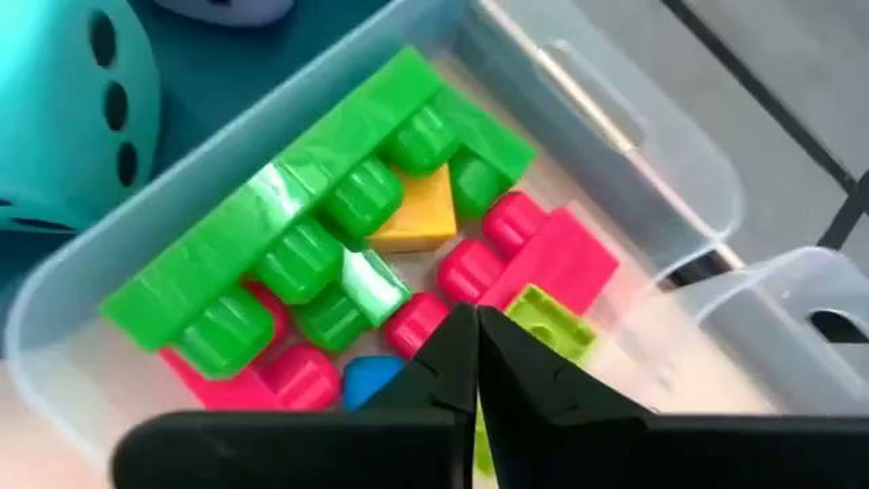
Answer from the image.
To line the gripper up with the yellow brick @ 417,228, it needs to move 2 cm left.
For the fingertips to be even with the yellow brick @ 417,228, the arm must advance 7 cm.
